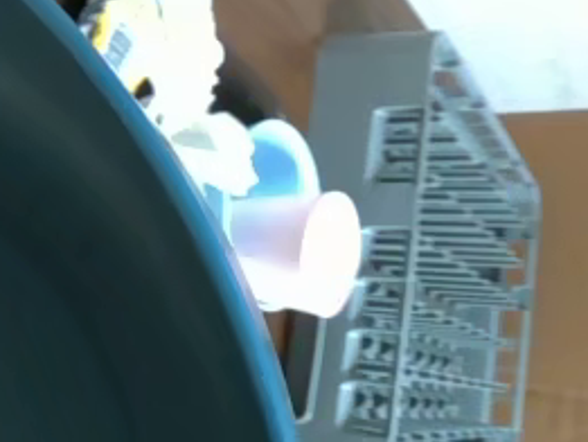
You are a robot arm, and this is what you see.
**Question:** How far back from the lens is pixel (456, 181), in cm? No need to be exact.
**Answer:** 78

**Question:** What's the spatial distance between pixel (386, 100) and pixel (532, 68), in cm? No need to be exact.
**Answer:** 46

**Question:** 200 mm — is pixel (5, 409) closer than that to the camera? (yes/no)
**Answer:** yes

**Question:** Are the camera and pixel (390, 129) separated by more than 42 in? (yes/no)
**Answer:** no

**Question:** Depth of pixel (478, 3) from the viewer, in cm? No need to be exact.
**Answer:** 82

